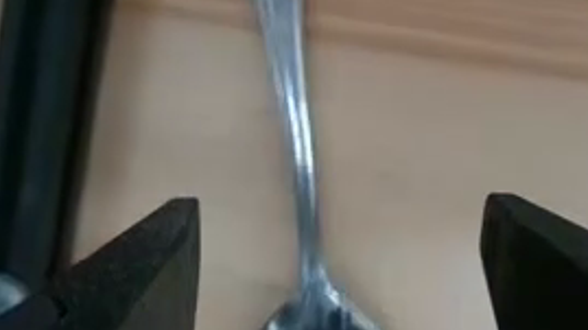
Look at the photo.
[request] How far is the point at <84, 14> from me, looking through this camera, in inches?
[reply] 6.8 in
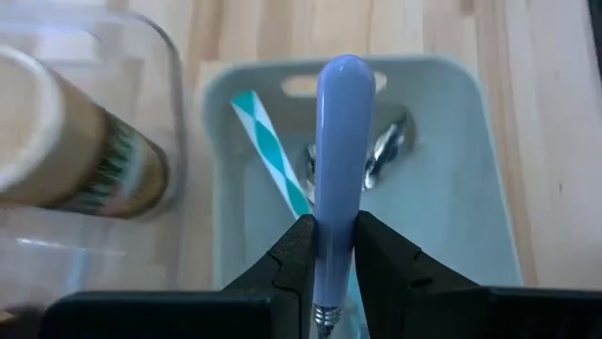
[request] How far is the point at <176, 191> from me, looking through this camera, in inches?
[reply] 8.1 in
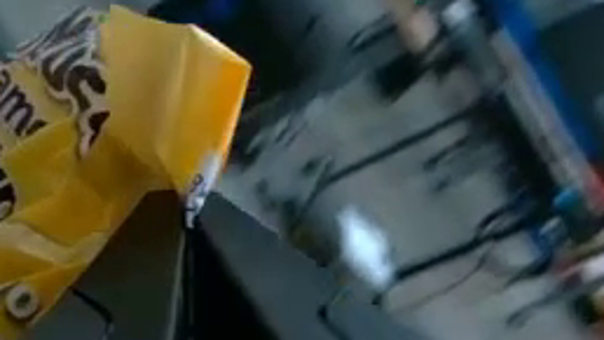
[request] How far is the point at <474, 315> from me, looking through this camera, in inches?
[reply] 178.7 in
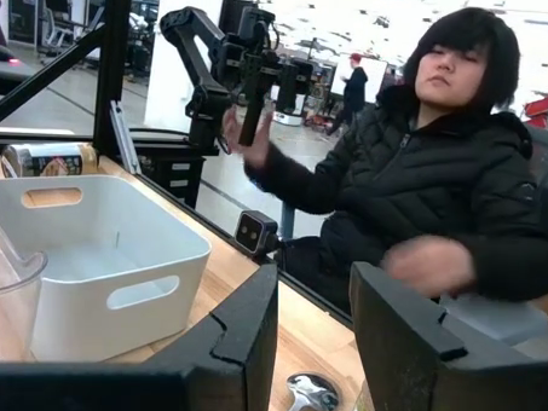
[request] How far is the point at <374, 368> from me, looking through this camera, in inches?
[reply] 3.3 in
